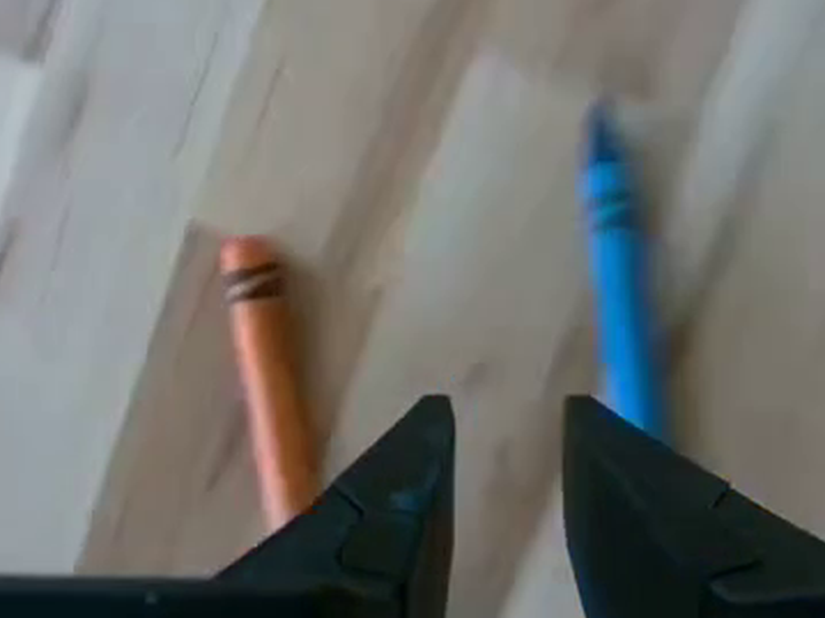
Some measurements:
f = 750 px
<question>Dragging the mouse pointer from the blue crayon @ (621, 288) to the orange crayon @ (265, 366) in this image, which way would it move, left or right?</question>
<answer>left</answer>
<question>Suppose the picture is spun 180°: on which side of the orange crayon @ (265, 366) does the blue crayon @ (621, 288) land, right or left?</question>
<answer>left</answer>
